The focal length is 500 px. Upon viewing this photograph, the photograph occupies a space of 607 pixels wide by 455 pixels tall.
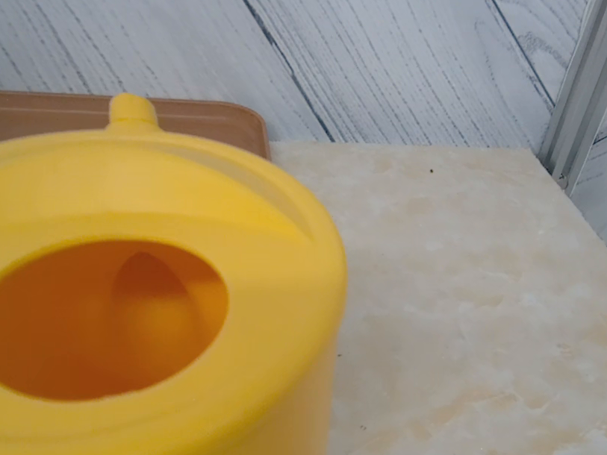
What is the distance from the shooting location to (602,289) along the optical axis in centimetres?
28.5

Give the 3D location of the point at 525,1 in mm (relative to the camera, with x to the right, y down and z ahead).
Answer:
(164, -149, 384)

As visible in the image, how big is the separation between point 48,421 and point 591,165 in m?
0.47

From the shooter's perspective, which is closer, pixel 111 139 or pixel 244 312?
pixel 244 312

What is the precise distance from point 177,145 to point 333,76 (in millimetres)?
291

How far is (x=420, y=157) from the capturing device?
1.346ft

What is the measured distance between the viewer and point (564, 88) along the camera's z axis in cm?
41.0

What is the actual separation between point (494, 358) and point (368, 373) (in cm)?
6.7

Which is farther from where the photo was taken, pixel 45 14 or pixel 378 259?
pixel 45 14

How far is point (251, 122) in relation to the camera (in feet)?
1.31

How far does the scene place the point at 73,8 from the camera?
0.38 metres

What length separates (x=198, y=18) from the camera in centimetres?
38.1

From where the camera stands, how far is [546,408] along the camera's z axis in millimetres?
213

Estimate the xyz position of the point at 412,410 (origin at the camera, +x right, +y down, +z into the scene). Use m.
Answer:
(0.049, 0.076, 0.210)

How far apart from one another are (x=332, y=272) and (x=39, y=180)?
6.2 cm

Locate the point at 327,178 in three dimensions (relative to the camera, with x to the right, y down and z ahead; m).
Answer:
(0.020, -0.029, 0.375)

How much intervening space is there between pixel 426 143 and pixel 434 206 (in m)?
0.09

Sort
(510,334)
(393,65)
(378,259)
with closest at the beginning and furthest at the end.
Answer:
1. (510,334)
2. (378,259)
3. (393,65)

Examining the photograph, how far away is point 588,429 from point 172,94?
0.34m

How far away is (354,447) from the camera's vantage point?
0.638 feet

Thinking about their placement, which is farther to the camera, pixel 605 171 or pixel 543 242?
pixel 605 171

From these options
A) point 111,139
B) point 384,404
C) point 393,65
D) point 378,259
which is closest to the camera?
point 111,139

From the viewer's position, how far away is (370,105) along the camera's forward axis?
409 mm
